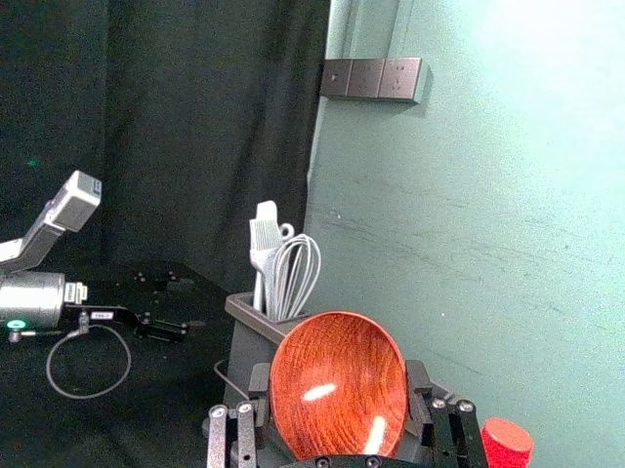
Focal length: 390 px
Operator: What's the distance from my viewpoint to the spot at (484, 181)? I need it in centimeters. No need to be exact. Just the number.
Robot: 76
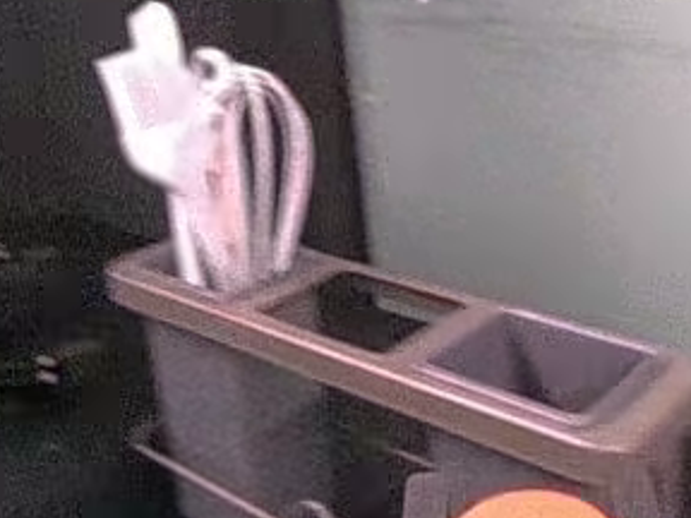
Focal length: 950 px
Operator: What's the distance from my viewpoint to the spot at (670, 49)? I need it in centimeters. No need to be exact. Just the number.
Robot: 78
